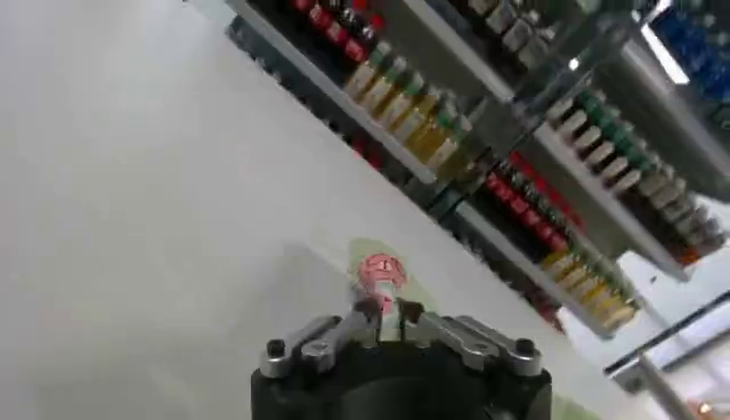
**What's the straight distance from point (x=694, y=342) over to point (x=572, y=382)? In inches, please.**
I get 98.9 in.

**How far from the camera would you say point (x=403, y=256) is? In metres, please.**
Point (x=403, y=256) sits about 0.402 m away.

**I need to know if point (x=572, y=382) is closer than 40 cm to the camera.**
no

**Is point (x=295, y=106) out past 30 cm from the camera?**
yes

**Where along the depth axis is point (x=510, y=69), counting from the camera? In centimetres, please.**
I'd say 121.1 cm.

